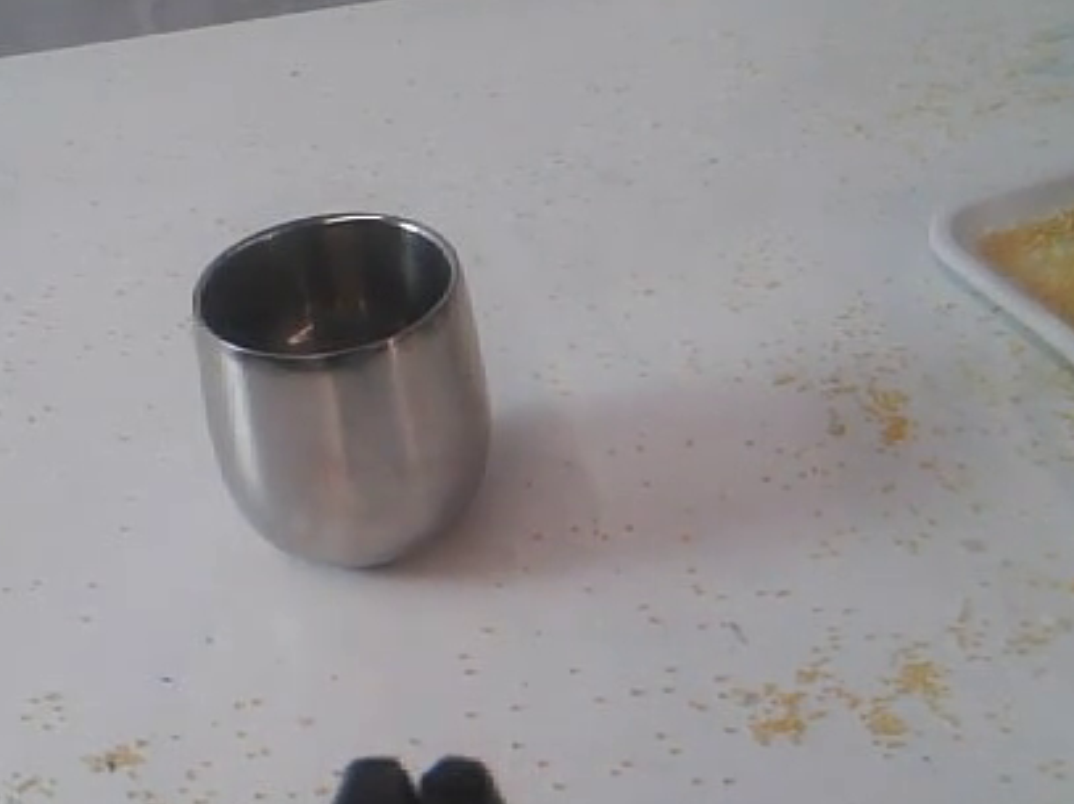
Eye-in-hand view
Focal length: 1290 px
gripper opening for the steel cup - 7 centimetres
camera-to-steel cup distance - 31 centimetres
